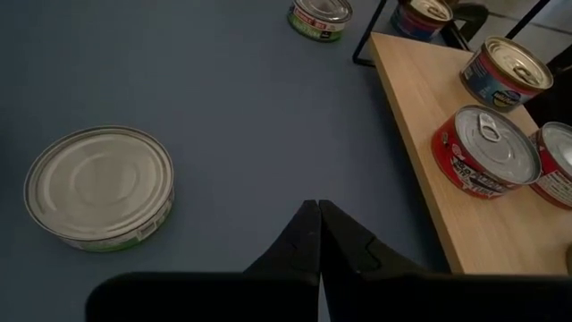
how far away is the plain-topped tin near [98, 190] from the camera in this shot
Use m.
Measured from the camera, the plain-topped tin near [98, 190] is 0.187 m away.
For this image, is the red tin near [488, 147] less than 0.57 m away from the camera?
yep
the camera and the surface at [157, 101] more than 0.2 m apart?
yep
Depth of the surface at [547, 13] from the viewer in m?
In this image, the depth of the surface at [547, 13] is roughly 3.364 m.
